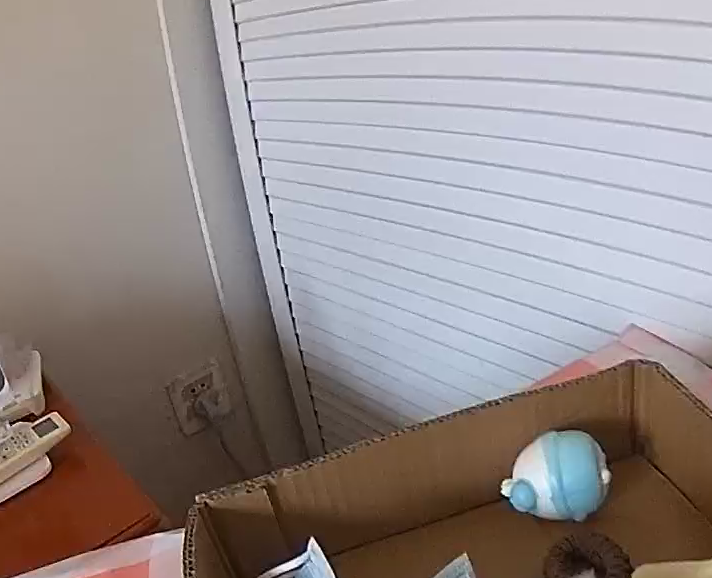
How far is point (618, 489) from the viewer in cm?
37.7

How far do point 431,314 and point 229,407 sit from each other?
437 millimetres

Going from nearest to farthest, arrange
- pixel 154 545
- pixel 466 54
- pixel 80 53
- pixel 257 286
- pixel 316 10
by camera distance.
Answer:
pixel 154 545, pixel 466 54, pixel 316 10, pixel 80 53, pixel 257 286

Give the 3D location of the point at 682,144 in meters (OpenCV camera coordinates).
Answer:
(0.213, -0.105, 0.464)

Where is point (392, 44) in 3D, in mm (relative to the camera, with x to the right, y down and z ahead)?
(26, -228, 666)

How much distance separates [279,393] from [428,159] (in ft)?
1.755

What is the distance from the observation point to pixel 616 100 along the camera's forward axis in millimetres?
496

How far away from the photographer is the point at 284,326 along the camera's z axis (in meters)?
1.050

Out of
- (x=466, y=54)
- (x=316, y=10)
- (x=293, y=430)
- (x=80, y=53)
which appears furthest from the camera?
(x=293, y=430)

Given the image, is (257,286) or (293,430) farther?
(293,430)

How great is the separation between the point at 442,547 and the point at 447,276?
39.1 cm

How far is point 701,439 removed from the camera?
33.5cm

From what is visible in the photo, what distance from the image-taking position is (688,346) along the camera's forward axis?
1.696ft

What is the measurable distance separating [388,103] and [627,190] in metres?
0.270

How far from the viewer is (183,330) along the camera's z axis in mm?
1018

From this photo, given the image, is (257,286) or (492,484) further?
(257,286)

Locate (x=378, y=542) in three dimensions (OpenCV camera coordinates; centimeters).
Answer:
(1.0, 13.4, 37.9)

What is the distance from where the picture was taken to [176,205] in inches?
38.10

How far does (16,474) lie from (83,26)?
0.526 m

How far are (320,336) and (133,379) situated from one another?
265mm

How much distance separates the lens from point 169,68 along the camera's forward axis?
909mm

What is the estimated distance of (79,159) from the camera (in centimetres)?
87.6

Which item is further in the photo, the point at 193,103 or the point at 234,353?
the point at 234,353
